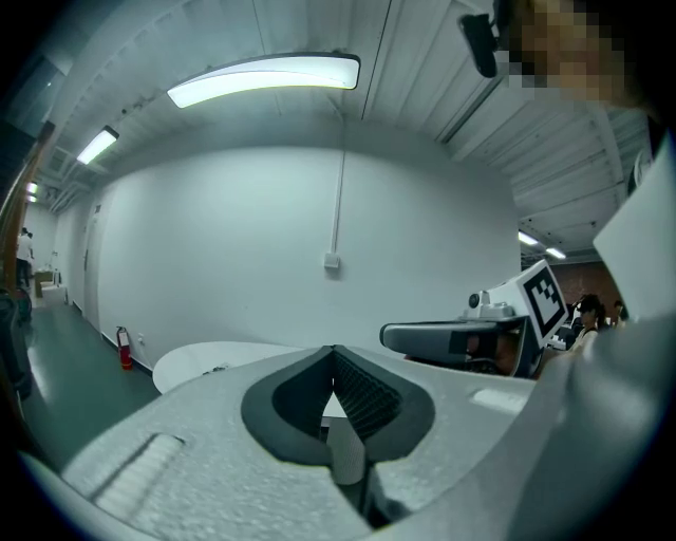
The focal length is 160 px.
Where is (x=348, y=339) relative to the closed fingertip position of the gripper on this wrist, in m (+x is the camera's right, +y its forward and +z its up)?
(0.066, 0.872, -0.414)

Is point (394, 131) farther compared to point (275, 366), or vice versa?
point (394, 131)

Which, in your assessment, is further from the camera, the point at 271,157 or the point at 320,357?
the point at 271,157

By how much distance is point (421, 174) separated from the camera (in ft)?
3.534

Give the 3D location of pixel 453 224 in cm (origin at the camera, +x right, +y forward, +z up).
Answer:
(92.5, 107.5, 34.3)

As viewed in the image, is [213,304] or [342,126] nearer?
[213,304]

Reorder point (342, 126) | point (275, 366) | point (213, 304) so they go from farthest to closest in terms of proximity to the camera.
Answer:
point (342, 126) > point (213, 304) > point (275, 366)

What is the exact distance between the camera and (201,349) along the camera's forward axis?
66.6 centimetres

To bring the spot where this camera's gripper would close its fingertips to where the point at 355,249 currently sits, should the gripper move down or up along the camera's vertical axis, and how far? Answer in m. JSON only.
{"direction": "up", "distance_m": 0.169}

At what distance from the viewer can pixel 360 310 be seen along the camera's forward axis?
3.266 ft

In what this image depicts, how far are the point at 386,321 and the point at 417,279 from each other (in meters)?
0.363

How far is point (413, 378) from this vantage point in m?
0.061

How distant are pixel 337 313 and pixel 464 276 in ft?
3.361

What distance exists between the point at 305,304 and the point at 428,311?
85.2 cm

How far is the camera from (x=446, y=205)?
1.080 meters

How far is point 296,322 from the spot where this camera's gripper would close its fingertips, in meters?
0.945

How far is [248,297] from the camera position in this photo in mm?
959

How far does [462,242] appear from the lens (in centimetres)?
107.3

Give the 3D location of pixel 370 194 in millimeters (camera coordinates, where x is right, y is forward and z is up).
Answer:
(233, 1037, 506)

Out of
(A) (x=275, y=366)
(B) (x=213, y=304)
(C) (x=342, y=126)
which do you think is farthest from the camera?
(C) (x=342, y=126)

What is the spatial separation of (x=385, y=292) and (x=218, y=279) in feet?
3.726

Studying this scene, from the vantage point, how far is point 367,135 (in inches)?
41.93

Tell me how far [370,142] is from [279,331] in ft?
5.091

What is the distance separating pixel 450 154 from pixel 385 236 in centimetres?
113.9

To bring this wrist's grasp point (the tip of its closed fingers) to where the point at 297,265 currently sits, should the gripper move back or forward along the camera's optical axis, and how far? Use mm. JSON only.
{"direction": "forward", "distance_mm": 877}

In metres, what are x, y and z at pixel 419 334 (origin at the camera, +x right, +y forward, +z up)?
(0.073, 0.124, -0.058)

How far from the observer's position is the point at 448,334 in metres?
0.111
